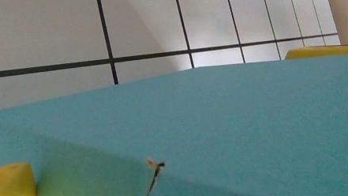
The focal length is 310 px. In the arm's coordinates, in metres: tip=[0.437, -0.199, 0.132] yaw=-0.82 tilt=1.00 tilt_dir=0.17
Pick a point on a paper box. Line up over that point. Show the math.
Paper box: pixel (236, 143)
Where the gripper would land: (0, 173)
Error right in the picture ≈ 0.002 m
Error up in the picture ≈ 0.008 m
Picture right, in the arm's axes = (cos(yaw), sin(yaw)) = (cos(-0.82), sin(-0.82)) = (0.682, -0.731)
Picture up, in the arm's axes = (-sin(yaw), cos(yaw)) = (0.731, 0.682)
Move = error right × picture right + error up × picture up = 0.002 × (0.682, -0.731) + 0.008 × (0.731, 0.682) = (0.007, 0.004) m
New position = tip + move = (0.437, -0.199) + (0.007, 0.004) = (0.444, -0.195) m
Distance to move = √(0.007² + 0.004²) = 0.008 m
Already lined up (within 0.02 m)? 0.008 < 0.02, so yes
